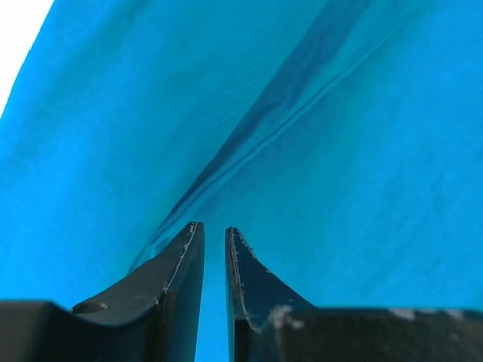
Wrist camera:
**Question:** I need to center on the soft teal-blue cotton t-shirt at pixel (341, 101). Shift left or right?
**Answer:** Right, I think.

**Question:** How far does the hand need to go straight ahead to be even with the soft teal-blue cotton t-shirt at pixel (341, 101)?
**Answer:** Around 1.8 in forward.

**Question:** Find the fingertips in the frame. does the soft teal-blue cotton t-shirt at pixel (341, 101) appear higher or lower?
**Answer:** The soft teal-blue cotton t-shirt at pixel (341, 101) is higher in the frame.

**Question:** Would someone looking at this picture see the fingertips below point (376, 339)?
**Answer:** No.

